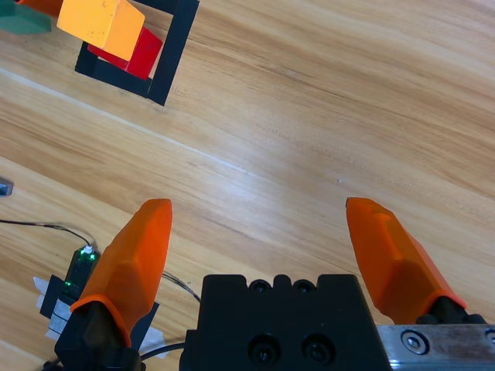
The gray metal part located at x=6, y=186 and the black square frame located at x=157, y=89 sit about 0.203 meters from each other.
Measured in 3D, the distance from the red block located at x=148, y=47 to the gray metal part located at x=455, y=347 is 0.296 meters.
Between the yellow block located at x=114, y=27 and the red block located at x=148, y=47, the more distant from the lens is the red block.
